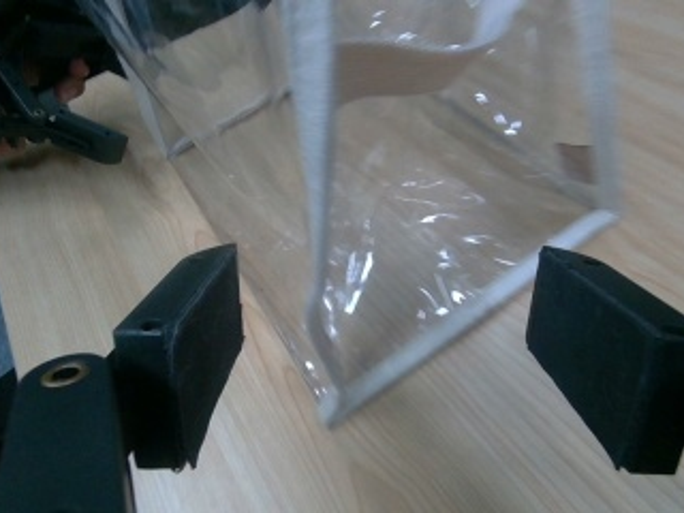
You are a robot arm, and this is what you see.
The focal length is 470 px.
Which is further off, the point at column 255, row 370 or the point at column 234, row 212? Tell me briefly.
The point at column 234, row 212.
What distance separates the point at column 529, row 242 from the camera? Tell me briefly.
Somewhere near 26.8 centimetres.
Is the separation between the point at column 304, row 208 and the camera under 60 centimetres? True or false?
True
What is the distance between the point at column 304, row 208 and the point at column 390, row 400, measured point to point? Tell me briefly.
It comes to 13.8 centimetres.
